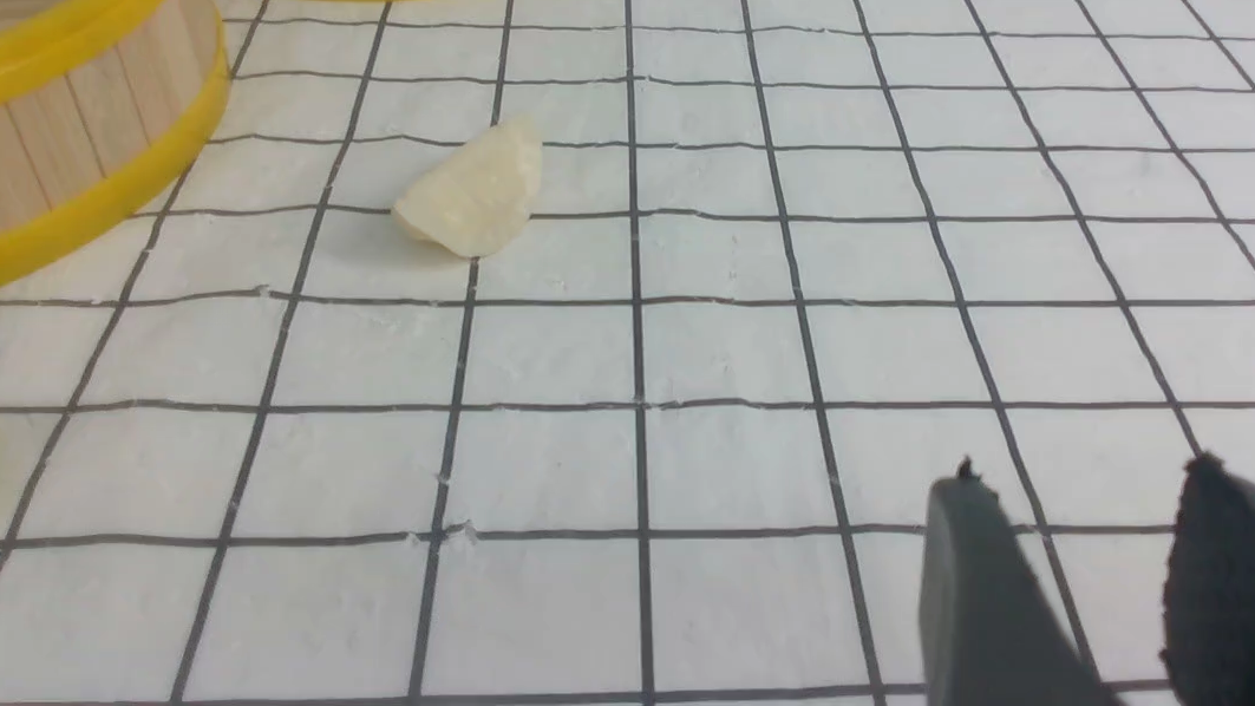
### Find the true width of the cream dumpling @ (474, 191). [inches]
~1.2 in

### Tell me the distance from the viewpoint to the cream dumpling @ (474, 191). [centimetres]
~32.1 cm

